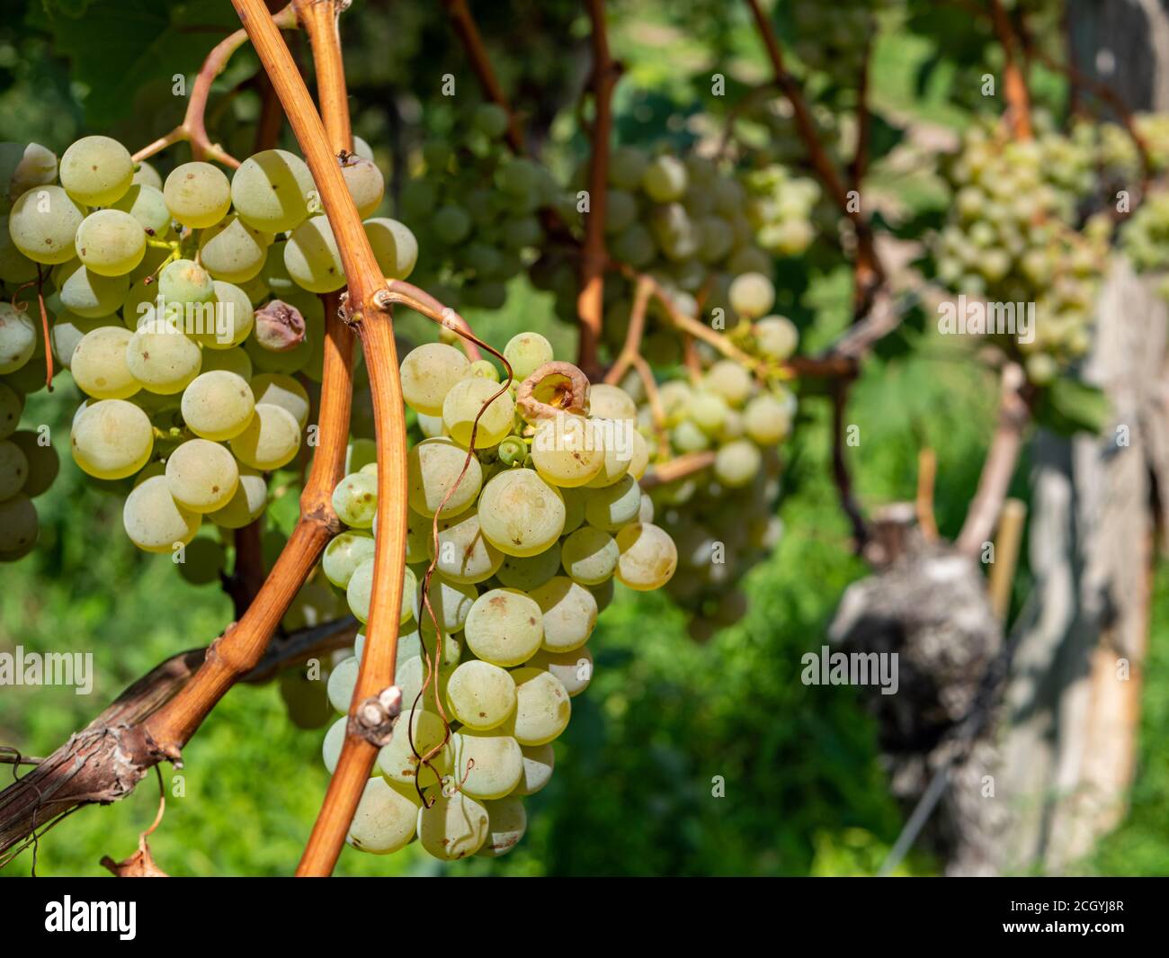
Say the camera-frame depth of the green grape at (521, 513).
12.1in
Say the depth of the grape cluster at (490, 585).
13.0in
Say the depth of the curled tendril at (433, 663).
12.7in
